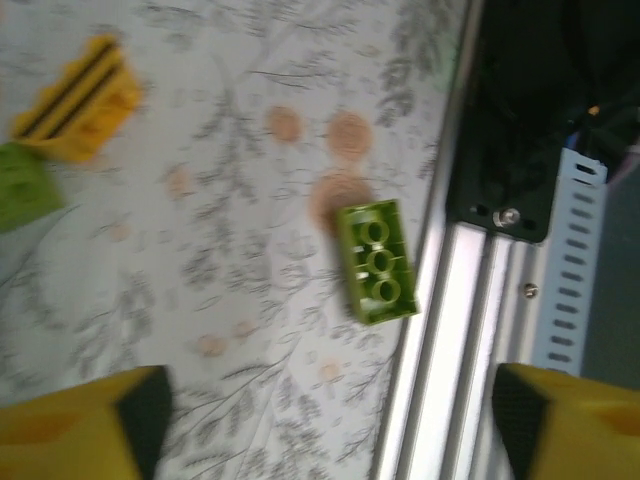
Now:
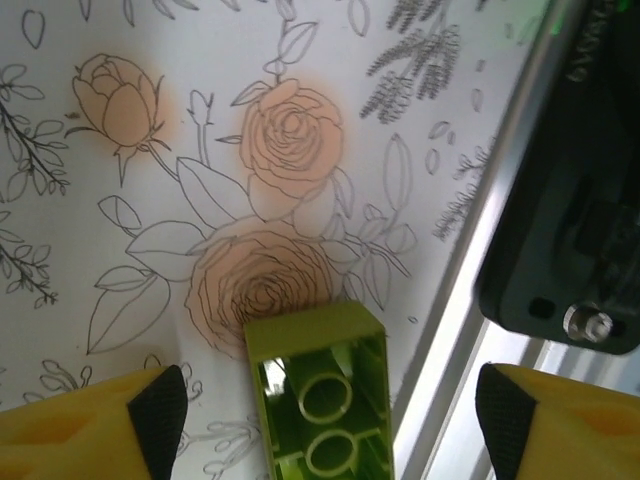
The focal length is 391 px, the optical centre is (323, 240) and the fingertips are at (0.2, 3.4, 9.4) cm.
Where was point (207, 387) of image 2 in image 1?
[317, 249]
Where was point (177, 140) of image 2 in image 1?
[303, 136]
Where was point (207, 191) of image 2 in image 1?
[315, 157]
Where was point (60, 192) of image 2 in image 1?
[261, 157]
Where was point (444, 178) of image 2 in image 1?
[418, 151]
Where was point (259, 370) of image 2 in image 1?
[345, 223]
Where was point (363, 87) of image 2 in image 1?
[375, 113]
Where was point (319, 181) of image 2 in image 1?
[360, 152]
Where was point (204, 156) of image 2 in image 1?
[314, 142]
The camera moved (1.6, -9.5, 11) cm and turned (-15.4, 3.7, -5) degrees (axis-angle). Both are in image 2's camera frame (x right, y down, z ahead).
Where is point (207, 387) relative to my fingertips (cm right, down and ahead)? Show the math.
Same point in image 1: (317, 249)
Lens distortion: small
Without the rotation = (317, 249) rotated by (15.4, -3.7, 5) degrees = (295, 140)
Shift in y = 140 − 387 = -247 px
Pixels from centre = 140 − 240 = -100 px
Depth = (focal length × move down − pixels from centre × move ahead) ÷ shift = (391 × (-9.5) − (-100) × 11) ÷ (-247) = (-3714.5 − (-1100)) ÷ (-247) = -2614.5 ÷ (-247) = 10.6 cm
Right of the camera = (x − centre x) × depth ÷ focal length = (207 − 323) × 10.6 ÷ 391 = -3.1 cm
Down from the camera = (y − centre y) × depth ÷ focal length = (387 − 240) × 10.6 ÷ 391 = 4.0 cm
From the fingertips = (right, down, depth) − fingertips = (-3.1, 4.0, 10.6) − (0.2, 3.4, 9.4) = (-3.3, 0.6, 1.2) cm
Between the fingers? maybe
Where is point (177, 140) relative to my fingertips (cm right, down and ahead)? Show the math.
Same point in image 1: (303, 136)
Lens distortion: small
Without the rotation = (303, 136) rotated by (15.4, -3.7, 5) degrees = (289, 8)
Shift in y = 8 − 140 = -132 px
Pixels from centre = 8 − 240 = -232 px
Depth = (focal length × move down − pixels from centre × move ahead) ÷ shift = (391 × (-9.5) − (-232) × 11) ÷ (-132) = (-3714.5 − (-2552)) ÷ (-132) = -1162.5 ÷ (-132) = 8.8 cm
Right of the camera = (x − centre x) × depth ÷ focal length = (177 − 323) × 8.8 ÷ 391 = -3.3 cm
Down from the camera = (y − centre y) × depth ÷ focal length = (140 − 240) × 8.8 ÷ 391 = -2.3 cm
From the fingertips = (right, down, depth) − fingertips = (-3.3, -2.3, 8.8) − (0.2, 3.4, 9.4) = (-3.5, -5.7, -0.6) cm
Between the fingers? no
